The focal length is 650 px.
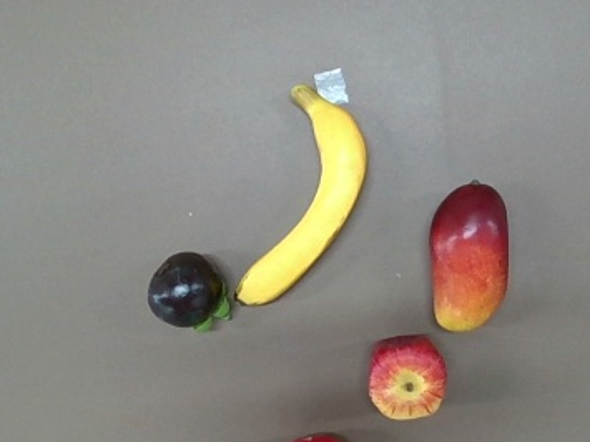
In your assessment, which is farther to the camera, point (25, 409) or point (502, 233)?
point (25, 409)

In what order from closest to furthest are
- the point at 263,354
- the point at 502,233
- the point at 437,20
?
the point at 502,233 → the point at 437,20 → the point at 263,354

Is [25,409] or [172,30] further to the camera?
[25,409]

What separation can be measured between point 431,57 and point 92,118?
0.295m

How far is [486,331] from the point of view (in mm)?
547

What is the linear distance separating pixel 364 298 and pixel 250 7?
0.869ft

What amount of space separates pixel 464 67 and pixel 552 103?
80mm

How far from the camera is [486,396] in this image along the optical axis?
55.0cm

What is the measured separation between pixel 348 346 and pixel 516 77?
0.887 feet

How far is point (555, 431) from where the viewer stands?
0.544m

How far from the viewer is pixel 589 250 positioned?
0.530 meters

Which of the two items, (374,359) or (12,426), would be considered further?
(12,426)

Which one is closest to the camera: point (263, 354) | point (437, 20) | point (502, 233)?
point (502, 233)

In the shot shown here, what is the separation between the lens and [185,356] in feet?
1.913

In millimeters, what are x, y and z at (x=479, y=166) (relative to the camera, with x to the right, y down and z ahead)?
(156, -46, 538)

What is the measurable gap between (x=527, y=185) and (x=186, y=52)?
0.310 meters

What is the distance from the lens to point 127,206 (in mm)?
579

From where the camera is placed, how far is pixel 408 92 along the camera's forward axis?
54.1cm

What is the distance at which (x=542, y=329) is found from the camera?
54.0 centimetres

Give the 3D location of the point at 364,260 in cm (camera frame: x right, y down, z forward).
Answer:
(6.1, 3.4, 55.6)

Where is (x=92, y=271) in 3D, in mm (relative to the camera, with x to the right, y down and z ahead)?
(-180, 46, 588)

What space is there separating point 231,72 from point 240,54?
0.017 metres

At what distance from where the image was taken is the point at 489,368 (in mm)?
548
